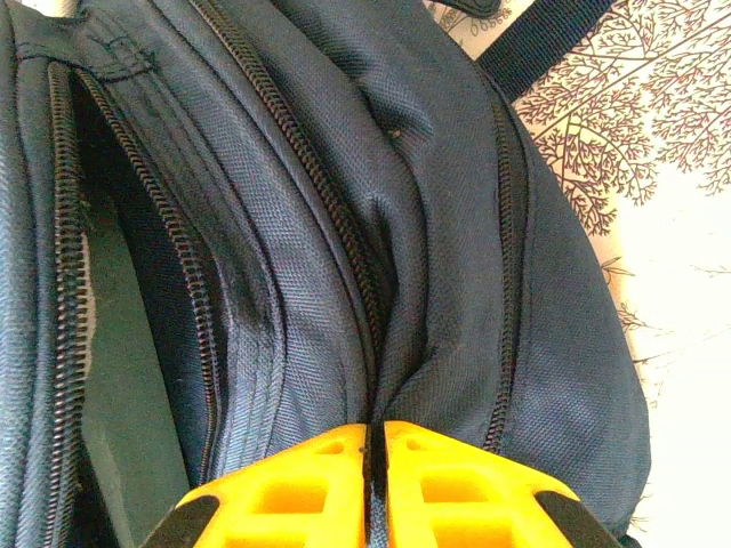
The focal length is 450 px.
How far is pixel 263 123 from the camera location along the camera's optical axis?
9.9cm

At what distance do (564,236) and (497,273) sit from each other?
0.084 feet

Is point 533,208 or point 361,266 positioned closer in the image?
point 361,266

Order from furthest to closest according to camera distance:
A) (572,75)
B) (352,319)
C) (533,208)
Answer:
(572,75), (533,208), (352,319)

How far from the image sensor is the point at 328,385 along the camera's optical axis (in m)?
0.102

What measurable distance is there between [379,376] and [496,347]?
0.107 ft

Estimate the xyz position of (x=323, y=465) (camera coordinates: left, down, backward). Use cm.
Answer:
(0.7, 3.1, -7.2)

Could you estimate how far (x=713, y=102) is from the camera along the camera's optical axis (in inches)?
4.99

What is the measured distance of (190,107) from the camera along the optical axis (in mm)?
107

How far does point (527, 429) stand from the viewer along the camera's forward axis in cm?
11.5

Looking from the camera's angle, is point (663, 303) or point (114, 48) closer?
point (114, 48)

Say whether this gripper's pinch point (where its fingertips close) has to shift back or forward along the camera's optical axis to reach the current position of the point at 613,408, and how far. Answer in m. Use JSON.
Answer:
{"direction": "forward", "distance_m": 0.024}

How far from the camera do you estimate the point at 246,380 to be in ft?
0.357

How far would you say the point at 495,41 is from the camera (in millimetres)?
166

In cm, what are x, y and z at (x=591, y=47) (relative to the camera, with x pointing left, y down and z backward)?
(-7.4, -7.5, -14.6)

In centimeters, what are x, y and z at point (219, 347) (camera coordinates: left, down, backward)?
(3.7, 1.8, -10.9)

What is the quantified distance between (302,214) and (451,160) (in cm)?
4.1

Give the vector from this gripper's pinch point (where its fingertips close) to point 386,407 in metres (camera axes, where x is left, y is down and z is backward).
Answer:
(-0.003, -0.006, -0.006)

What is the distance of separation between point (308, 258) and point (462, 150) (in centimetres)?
5.0

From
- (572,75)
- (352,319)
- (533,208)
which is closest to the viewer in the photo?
(352,319)

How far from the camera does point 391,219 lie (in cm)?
10.3

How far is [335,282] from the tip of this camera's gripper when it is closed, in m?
0.035

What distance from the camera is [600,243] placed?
0.490ft

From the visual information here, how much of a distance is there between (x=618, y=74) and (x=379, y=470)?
14.0cm

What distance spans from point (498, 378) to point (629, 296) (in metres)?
0.064

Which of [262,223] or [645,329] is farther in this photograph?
[645,329]

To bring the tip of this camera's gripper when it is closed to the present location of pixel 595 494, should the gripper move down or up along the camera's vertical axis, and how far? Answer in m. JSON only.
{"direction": "down", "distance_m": 0.025}
